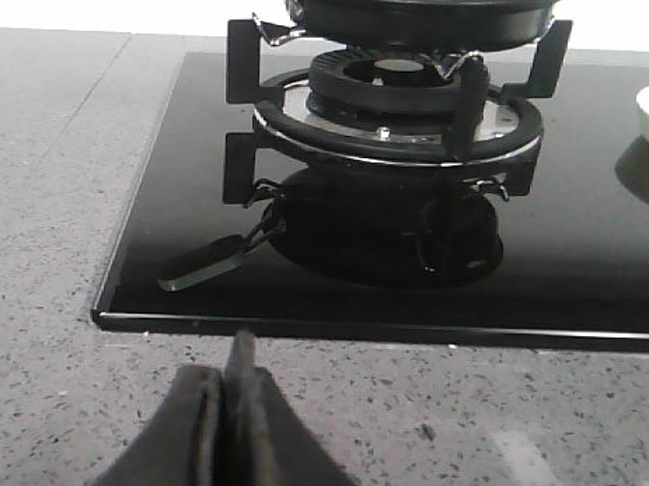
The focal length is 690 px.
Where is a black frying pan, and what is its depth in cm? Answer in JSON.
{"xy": [405, 6], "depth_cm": 33.9}
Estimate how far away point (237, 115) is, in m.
0.460
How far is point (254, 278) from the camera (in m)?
0.274
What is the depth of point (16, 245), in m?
0.298
